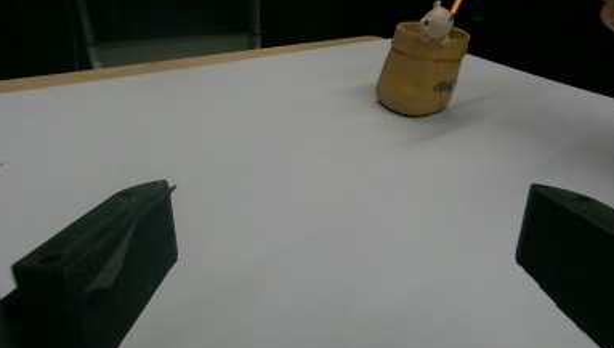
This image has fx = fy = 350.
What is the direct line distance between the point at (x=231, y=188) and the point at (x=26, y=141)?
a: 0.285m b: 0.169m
b
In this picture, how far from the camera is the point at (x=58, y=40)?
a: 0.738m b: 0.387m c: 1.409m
c
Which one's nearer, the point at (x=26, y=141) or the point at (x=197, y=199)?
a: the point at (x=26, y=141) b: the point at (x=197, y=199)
b
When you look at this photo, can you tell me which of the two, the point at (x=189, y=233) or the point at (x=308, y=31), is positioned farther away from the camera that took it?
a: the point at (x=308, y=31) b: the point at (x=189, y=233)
a
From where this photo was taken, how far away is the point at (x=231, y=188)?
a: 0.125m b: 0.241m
b
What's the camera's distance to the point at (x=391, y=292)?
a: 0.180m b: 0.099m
a
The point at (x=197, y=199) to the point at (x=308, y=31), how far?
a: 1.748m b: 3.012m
a
